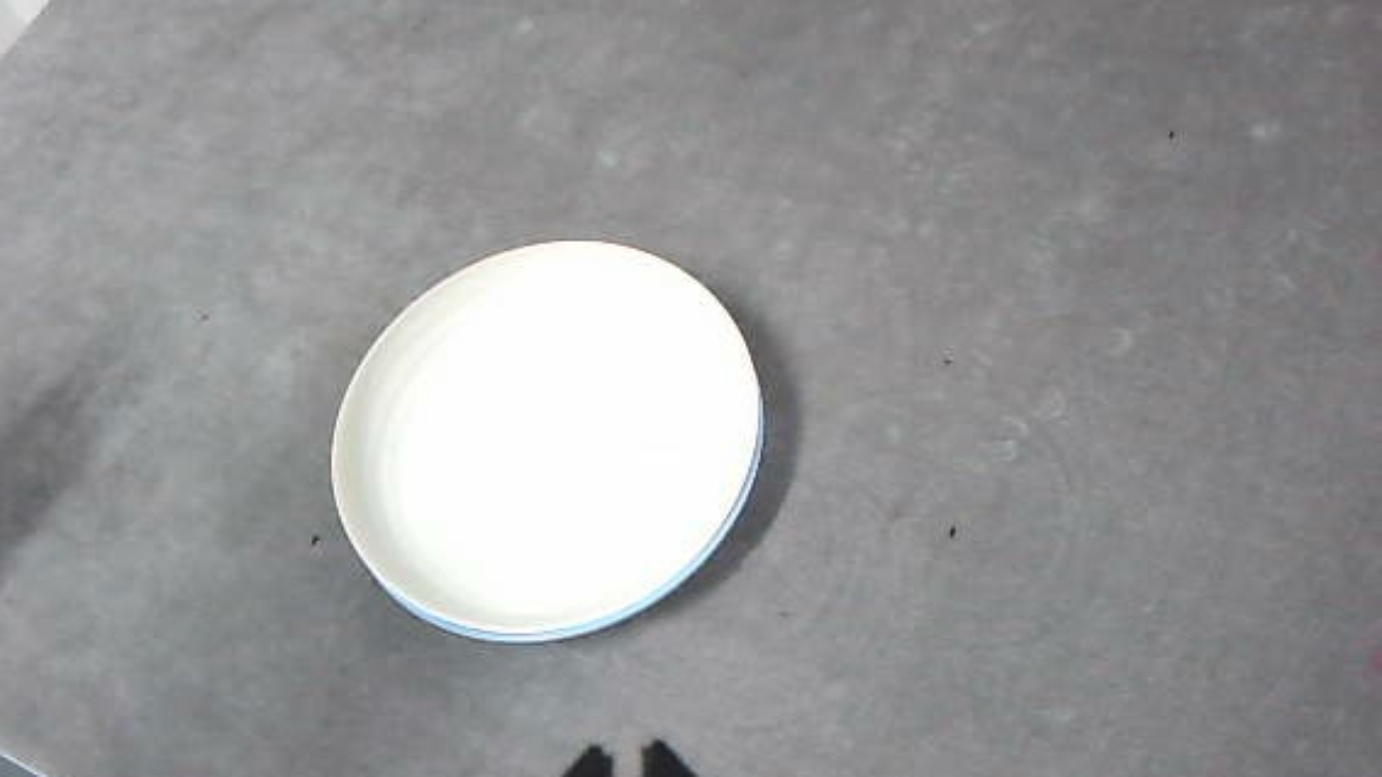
[request] What does the white plate measure across?
[reply] around 20.1 cm
